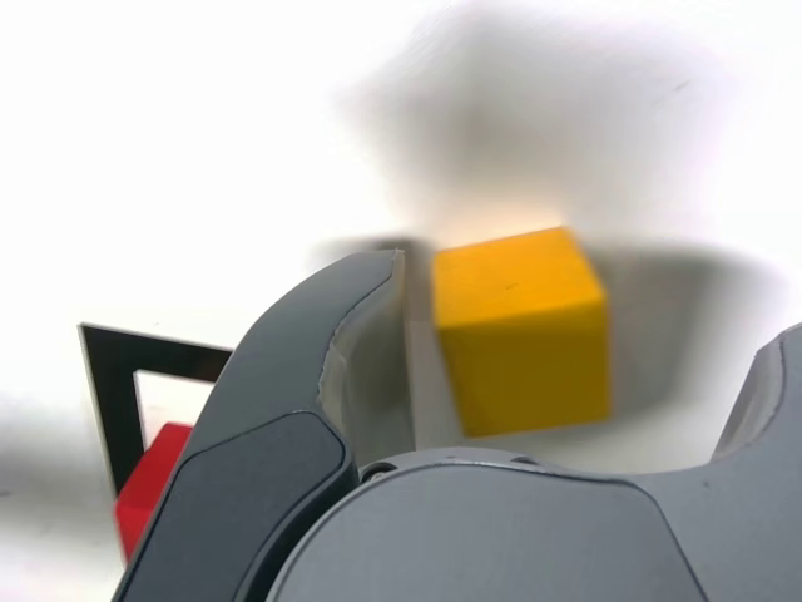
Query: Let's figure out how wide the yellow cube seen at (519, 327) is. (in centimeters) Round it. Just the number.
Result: 4
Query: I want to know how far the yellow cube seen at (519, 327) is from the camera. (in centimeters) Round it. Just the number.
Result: 11
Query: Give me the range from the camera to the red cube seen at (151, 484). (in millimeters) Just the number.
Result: 172
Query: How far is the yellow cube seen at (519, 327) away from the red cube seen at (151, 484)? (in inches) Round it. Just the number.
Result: 6
